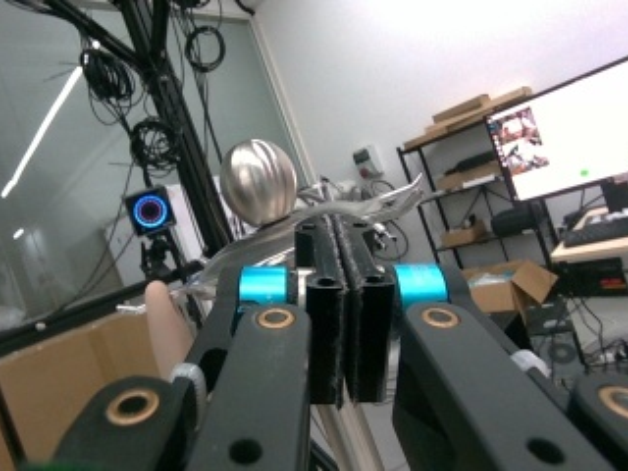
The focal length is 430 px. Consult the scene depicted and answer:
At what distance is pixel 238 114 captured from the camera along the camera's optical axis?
3558 millimetres

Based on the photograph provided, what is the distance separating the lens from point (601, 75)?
1.423 metres

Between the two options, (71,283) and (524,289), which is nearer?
(524,289)

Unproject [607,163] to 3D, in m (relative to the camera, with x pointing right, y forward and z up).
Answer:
(0.973, 1.476, 0.239)

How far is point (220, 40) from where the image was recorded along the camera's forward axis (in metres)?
1.306

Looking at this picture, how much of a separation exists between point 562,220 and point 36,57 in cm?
359.3

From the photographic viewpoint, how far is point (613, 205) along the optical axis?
1548 millimetres

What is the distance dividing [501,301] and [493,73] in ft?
4.982

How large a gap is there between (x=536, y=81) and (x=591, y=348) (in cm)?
166.9

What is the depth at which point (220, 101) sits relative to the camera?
136.45 inches

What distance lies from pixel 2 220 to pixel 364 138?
8.632 feet

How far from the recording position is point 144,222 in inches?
49.91

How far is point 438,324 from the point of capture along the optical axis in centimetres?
7.0

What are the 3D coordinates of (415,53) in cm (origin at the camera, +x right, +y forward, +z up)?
(73.3, 316.2, 132.8)

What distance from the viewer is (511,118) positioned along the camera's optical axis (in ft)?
5.252

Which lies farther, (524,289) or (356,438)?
(524,289)

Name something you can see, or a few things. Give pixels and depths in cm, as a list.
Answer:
- ball finial (260, 183): 17.0 cm

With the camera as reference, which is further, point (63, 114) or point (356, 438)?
point (63, 114)
